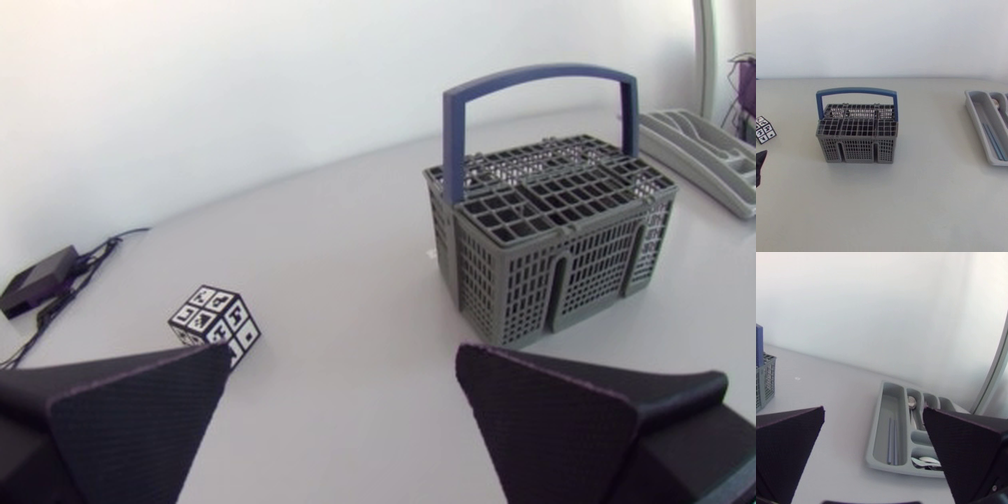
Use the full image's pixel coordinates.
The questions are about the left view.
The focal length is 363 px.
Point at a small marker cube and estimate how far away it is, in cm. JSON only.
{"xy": [215, 317], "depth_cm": 32.6}
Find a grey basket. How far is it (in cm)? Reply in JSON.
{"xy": [549, 240], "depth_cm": 21.5}
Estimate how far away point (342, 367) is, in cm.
32.3
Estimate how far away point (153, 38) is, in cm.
52.5
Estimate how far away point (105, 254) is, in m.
0.656
